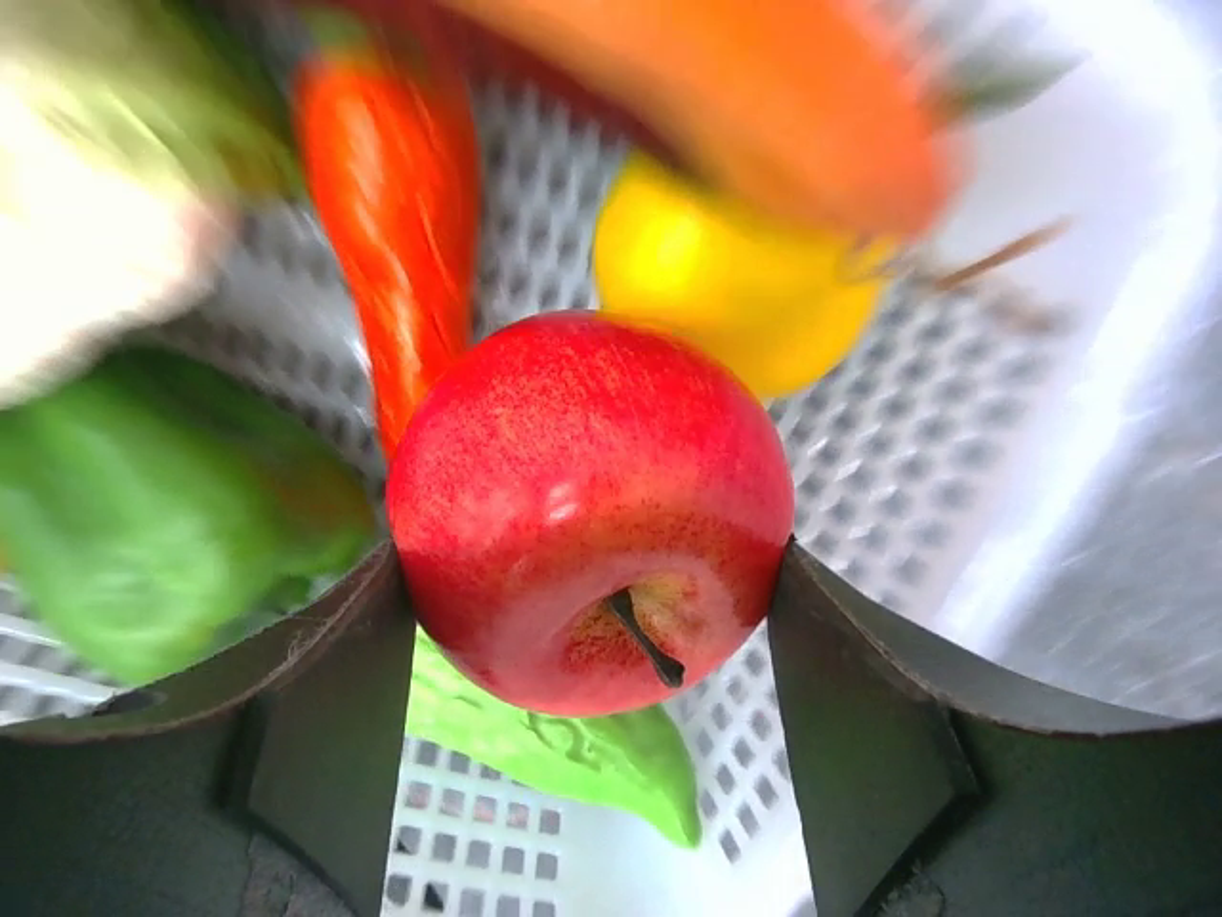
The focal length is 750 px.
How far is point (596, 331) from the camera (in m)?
0.129
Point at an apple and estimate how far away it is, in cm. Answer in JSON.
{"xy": [592, 488], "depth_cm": 11.7}
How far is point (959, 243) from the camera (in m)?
0.178
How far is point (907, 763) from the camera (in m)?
0.078
